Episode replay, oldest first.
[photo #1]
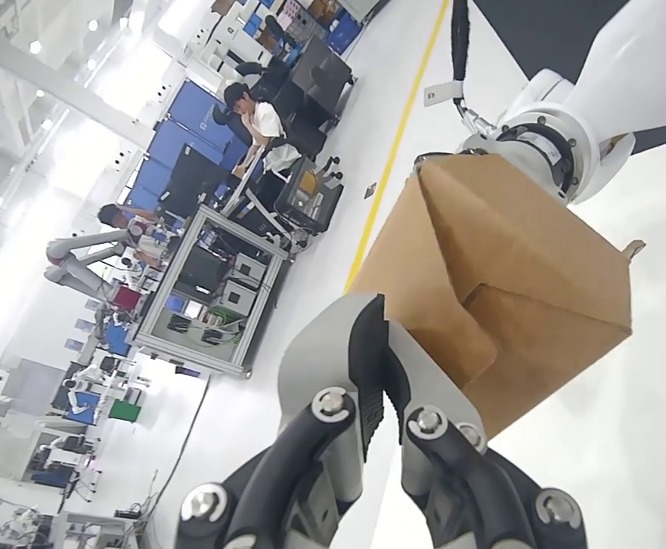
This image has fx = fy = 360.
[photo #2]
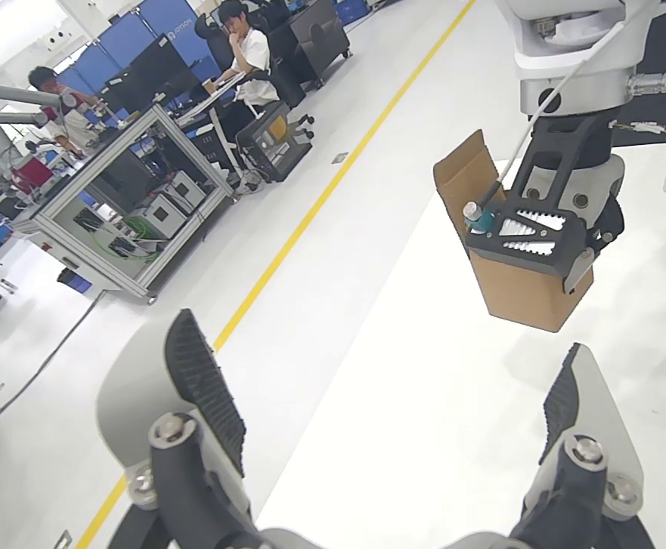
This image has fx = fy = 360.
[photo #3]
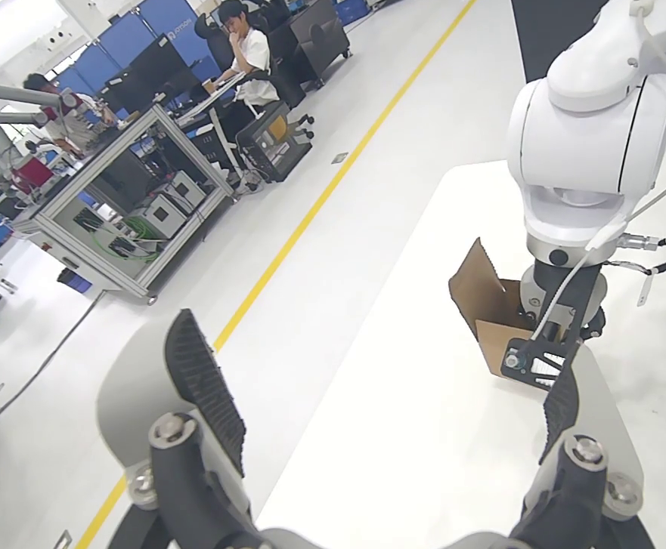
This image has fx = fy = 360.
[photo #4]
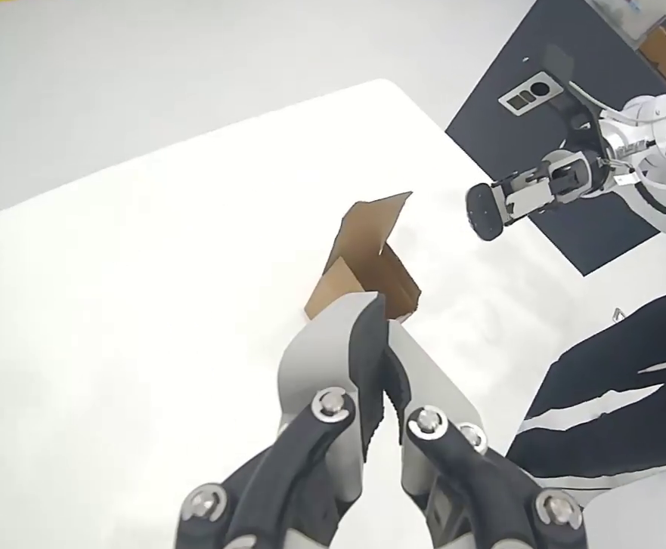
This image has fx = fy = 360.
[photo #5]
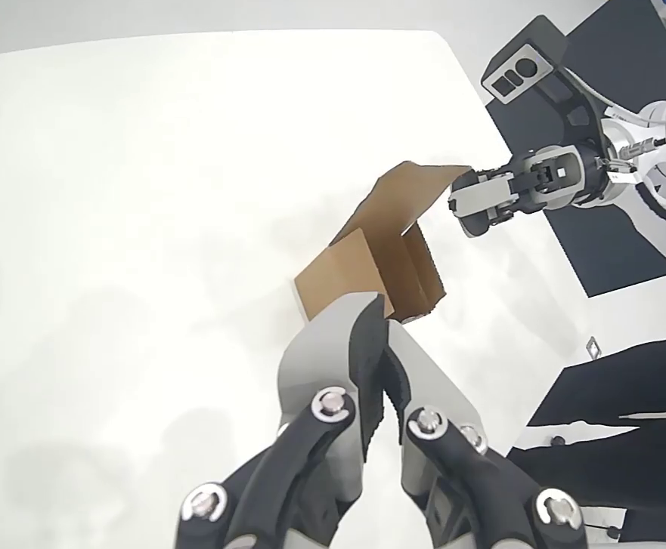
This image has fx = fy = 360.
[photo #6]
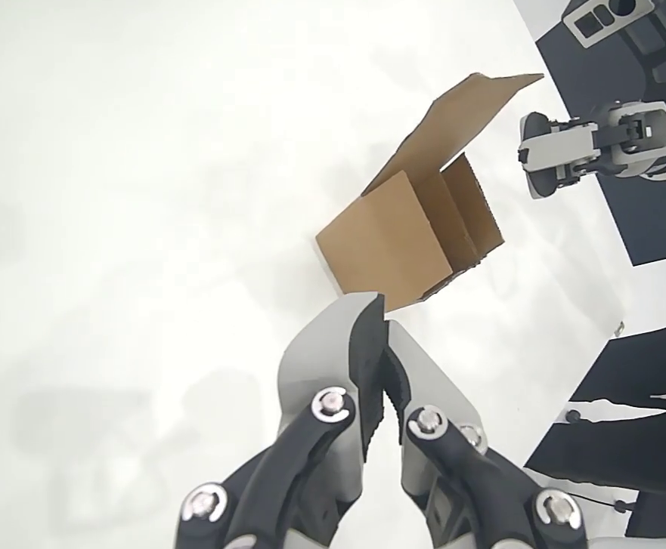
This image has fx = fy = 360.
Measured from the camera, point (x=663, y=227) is 3 feet away.
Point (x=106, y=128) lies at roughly 1 foot from the camera.
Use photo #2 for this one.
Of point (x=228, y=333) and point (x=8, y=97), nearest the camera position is point (x=228, y=333).
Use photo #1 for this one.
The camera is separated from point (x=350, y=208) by 10 feet.
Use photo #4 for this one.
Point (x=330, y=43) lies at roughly 7 feet from the camera.
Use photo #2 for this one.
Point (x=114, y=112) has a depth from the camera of 11 feet.
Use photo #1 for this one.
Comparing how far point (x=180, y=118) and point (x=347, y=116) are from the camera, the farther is point (x=180, y=118).
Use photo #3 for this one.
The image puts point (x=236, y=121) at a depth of 11 feet.
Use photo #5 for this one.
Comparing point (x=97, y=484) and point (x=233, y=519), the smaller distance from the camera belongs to point (x=233, y=519).
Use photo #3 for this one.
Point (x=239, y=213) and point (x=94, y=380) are 5 feet apart.
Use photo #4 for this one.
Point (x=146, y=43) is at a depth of 5 feet.
